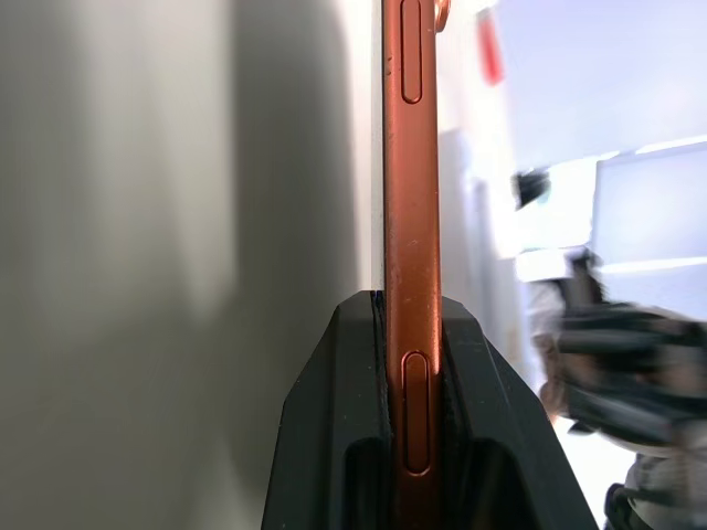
[request] What's the 3D distance the surface at (255, 246) to the surface at (438, 438) in inches?
[reply] 2.6 inches
[request] The surface at (344, 46) or the surface at (127, 325): which one is nearer the camera?
[reply] the surface at (127, 325)
[request] Measure the straight-line distance from the surface at (159, 144) to the surface at (423, 477). Give it in inches.
[reply] 3.1 inches
[request] I'm wondering how far the surface at (547, 421) is from the surface at (344, 46). Give it in inches.
[reply] 6.3 inches
